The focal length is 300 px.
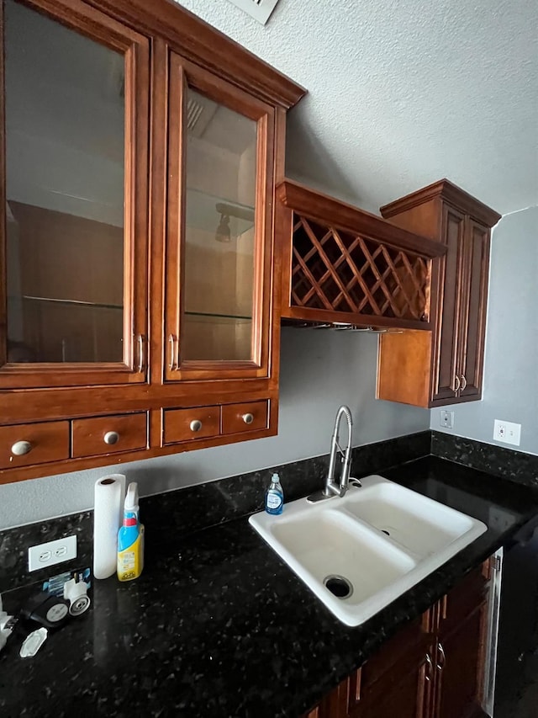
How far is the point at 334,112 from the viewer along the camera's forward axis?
92cm

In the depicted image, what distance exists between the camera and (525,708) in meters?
1.26

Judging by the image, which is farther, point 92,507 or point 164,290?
point 92,507

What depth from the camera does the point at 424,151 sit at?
1080mm

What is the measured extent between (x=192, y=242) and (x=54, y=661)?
1.01 m

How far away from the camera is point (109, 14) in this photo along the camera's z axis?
2.03ft

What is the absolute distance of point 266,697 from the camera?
1.93ft

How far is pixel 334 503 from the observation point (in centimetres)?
129

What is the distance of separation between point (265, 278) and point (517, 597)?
5.46 ft

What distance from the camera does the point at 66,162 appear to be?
0.66 m

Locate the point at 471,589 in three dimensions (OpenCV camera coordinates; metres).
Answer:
(0.71, 0.81, 1.05)

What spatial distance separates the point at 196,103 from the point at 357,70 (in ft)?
1.42

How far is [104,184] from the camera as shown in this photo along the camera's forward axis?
0.68m

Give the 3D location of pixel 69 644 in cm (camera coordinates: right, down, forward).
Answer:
(-47, 67, 69)

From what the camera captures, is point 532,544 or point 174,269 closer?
point 174,269

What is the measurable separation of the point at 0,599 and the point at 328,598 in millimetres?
832

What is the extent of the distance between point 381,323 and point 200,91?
884mm

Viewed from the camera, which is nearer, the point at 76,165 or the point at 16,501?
the point at 76,165

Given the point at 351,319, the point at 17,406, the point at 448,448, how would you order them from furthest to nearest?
the point at 448,448 → the point at 351,319 → the point at 17,406

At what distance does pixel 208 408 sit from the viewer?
0.77 m

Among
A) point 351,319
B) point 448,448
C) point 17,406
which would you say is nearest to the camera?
point 17,406

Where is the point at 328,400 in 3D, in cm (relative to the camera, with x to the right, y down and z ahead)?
(29, 20, 144)

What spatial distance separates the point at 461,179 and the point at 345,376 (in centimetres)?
99
